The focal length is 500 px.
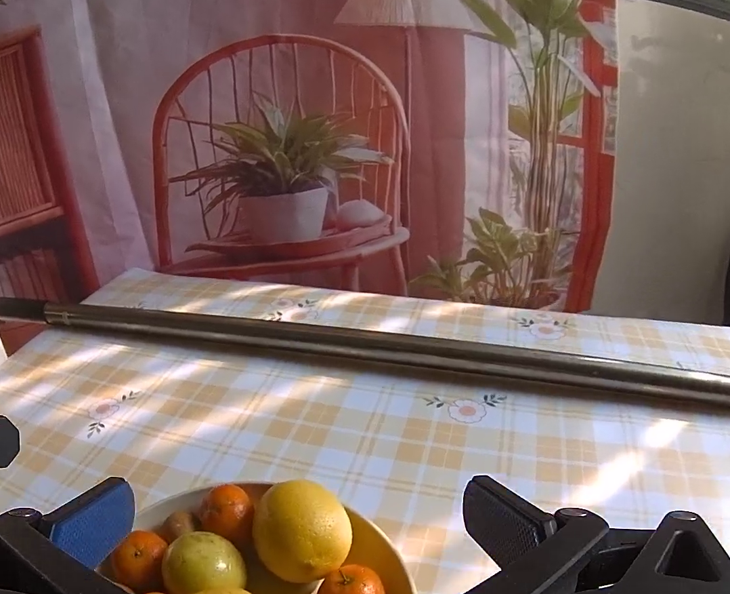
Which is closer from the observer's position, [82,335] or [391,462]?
[391,462]

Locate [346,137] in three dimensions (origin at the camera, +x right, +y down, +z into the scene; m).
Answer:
(-0.025, -0.255, 0.786)

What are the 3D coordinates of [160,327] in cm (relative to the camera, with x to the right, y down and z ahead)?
(-22.0, 3.0, 51.6)

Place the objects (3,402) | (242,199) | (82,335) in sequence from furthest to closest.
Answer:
(242,199), (82,335), (3,402)

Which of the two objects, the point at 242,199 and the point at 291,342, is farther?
the point at 242,199

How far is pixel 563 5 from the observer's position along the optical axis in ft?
2.626

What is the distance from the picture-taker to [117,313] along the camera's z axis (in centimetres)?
53.5

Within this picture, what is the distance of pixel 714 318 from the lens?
4.390 feet

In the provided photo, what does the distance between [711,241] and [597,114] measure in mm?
691

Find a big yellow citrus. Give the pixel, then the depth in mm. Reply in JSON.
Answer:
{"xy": [303, 529], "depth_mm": 244}

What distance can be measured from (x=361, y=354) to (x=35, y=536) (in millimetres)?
401

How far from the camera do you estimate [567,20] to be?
32.09 inches

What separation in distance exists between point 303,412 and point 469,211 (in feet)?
2.065

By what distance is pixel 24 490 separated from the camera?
0.317 metres

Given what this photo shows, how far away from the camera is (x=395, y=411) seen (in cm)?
40.9

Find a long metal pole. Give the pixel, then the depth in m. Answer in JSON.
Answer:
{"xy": [424, 356], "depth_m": 0.449}

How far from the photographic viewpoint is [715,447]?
1.122 feet

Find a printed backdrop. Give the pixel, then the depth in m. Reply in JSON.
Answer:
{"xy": [289, 91], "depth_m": 0.723}

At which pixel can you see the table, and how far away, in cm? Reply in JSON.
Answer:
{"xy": [323, 424], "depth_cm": 39.6}

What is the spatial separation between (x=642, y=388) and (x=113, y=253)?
0.738 metres

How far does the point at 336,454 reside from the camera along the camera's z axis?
0.366m
